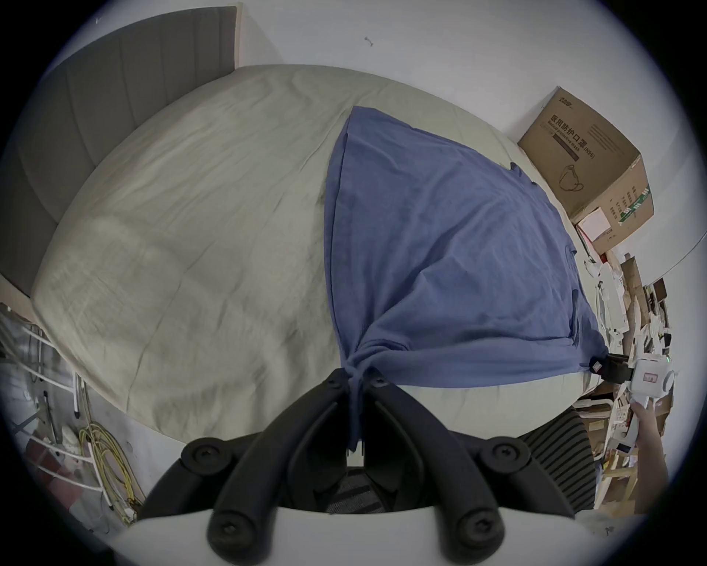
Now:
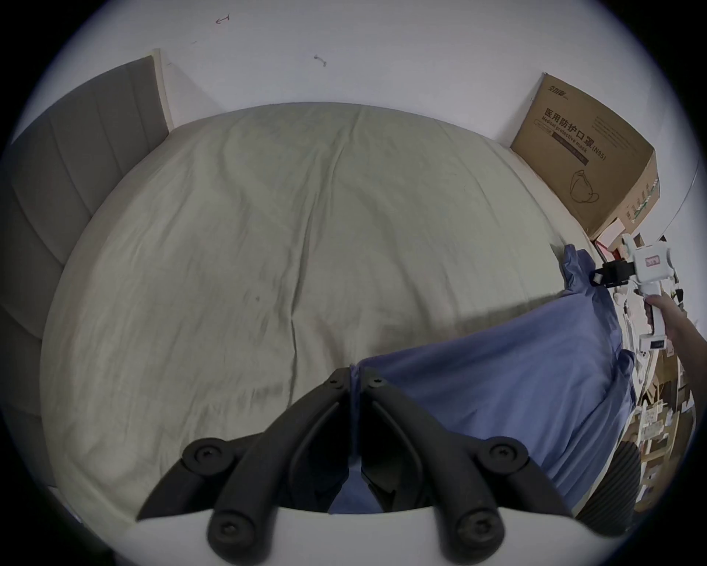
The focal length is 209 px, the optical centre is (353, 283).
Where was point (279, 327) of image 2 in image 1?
[322, 132]
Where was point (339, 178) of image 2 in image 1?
[365, 104]
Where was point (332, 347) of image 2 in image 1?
[346, 141]
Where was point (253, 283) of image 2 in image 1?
[311, 121]
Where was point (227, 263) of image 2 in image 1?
[297, 114]
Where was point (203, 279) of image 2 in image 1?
[282, 116]
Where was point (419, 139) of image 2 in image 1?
[429, 106]
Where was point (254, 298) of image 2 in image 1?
[311, 124]
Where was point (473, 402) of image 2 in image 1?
[421, 185]
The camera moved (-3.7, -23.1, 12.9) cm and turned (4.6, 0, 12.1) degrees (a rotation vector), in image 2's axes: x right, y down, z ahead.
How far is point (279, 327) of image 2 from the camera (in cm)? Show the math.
Match in image 1: (322, 132)
Lens distortion: too large to triangulate
Estimated depth ≈ 15.6 cm
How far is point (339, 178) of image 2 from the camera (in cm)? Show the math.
Match in image 1: (365, 104)
Lens distortion: too large to triangulate
Estimated depth ≈ 26.6 cm
